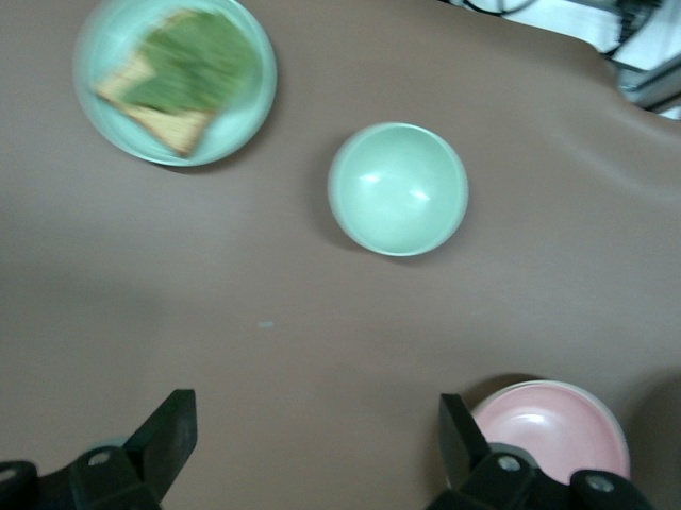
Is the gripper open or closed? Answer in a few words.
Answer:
It is open.
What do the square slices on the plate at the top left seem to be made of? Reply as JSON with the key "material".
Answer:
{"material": "bread"}
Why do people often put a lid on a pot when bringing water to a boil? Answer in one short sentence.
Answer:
A lid traps heat so the water boils faster.
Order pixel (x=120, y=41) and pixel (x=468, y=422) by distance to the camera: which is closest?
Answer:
pixel (x=468, y=422)
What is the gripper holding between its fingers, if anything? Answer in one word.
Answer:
Nothing
